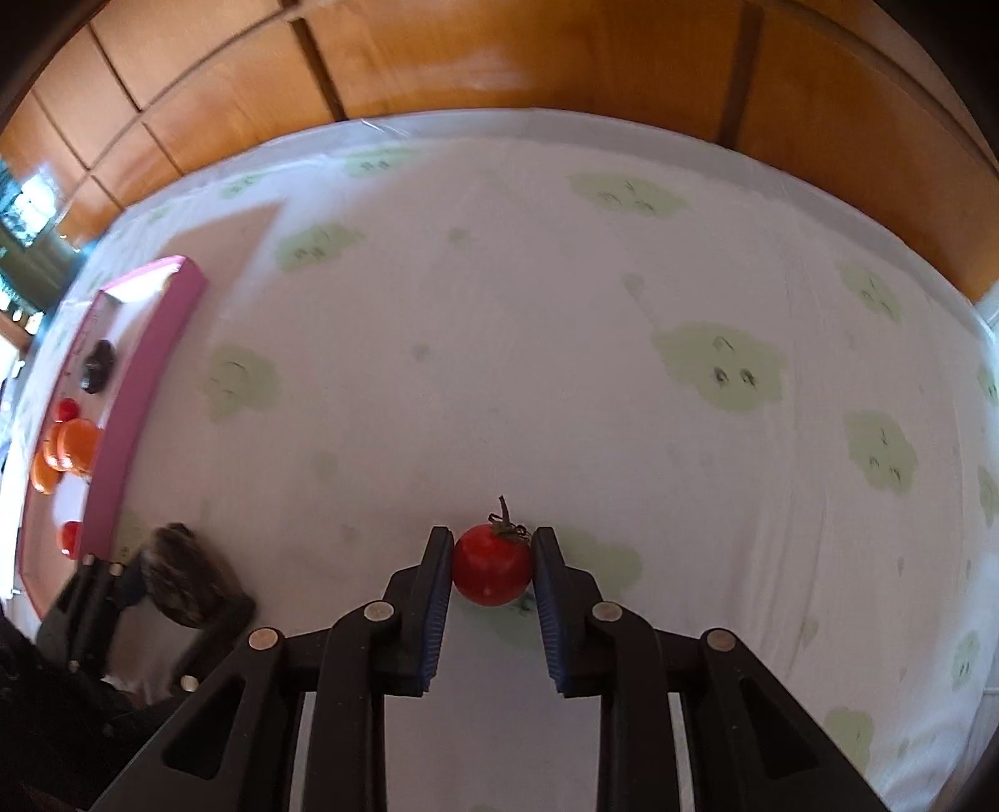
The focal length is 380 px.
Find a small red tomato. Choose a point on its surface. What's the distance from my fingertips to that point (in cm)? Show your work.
Where the fingertips would meet: pixel (495, 541), depth ≈ 12.9 cm
Small red tomato: pixel (492, 565), depth ≈ 10.4 cm
Ahead = object depth - fingertip depth = 10.4 - 12.9 = -2.5 cm
Right of the fingertips ≈ -0.1 cm
Down from the fingertips ≈ 0.0 cm
Straight-line distance = sqrt(ahead^2 + right^2 + down^2) = sqrt((-2.5)^2 + (-0.1)^2 + 0.0^2) = 2.5 cm
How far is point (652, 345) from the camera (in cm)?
14.8
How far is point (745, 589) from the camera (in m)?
0.111
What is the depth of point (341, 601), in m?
0.127
